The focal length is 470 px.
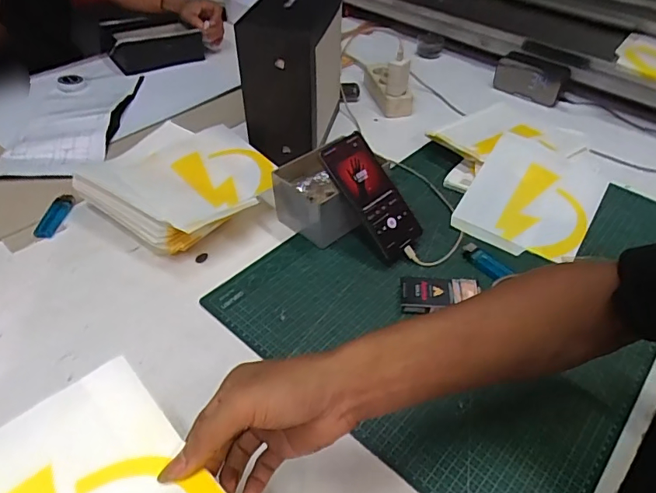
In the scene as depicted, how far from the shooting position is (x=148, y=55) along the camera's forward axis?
1.111 m

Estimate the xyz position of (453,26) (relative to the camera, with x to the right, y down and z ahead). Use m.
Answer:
(0.308, -0.537, 1.127)

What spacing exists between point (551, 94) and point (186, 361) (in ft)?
2.822

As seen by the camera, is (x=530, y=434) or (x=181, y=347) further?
(x=181, y=347)

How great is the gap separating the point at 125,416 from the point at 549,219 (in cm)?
57.8

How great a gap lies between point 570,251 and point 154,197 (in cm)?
57.1

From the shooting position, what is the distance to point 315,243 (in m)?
0.668

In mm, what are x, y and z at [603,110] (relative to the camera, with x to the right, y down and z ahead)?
(544, -268, 886)

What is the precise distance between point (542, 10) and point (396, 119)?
0.569 m

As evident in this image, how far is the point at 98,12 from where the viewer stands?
136.6 centimetres

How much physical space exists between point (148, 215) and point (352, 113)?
0.468 m

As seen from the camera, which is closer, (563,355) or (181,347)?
(563,355)

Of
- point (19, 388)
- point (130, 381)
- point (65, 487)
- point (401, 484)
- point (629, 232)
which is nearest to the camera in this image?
point (65, 487)

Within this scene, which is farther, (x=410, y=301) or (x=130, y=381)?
(x=410, y=301)

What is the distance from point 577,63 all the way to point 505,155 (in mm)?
432

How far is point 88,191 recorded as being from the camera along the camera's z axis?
67.2 cm

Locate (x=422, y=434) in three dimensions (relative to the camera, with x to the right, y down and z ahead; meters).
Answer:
(0.093, 0.183, 0.450)

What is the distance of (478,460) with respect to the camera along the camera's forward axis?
42.9 centimetres

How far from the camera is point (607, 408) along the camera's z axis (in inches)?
18.14

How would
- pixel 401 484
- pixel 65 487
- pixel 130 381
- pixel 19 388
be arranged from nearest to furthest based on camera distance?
pixel 65 487
pixel 130 381
pixel 401 484
pixel 19 388

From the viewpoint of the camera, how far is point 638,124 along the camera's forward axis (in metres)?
0.851

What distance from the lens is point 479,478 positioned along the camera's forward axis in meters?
0.418

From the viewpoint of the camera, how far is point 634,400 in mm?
462
